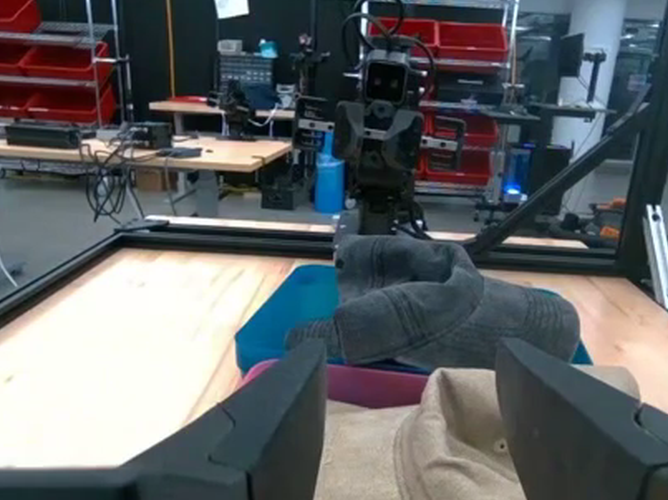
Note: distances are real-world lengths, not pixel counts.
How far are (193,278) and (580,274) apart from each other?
536mm

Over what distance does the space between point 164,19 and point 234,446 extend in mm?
4257

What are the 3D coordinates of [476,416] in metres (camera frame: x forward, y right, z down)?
(0.254, 0.070, 0.081)

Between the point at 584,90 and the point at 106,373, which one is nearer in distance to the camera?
the point at 106,373

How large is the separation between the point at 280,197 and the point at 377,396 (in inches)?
75.88

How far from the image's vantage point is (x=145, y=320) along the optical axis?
1.823 feet

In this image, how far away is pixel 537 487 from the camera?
84mm

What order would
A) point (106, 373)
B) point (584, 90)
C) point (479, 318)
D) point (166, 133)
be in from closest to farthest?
point (479, 318), point (106, 373), point (166, 133), point (584, 90)

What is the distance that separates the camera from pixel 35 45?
12.373ft

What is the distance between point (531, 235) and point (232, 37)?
3.46m

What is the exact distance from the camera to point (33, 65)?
147.94 inches

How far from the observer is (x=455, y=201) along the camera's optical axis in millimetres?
3713

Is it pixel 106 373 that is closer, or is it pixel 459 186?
pixel 106 373

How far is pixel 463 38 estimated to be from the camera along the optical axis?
3572mm

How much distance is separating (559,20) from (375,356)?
3805mm

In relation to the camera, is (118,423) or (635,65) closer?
(118,423)

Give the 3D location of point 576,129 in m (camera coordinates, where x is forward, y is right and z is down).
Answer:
(3.400, 1.563, -0.775)

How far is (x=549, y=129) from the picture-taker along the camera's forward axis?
3.33 m

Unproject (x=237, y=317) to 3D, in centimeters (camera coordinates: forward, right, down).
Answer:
(57.3, -10.1, 7.2)

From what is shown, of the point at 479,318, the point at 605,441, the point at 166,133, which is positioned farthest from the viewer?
the point at 166,133

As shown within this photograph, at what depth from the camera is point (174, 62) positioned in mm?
3904

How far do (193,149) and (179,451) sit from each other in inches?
84.26

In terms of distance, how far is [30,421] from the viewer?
39.2cm
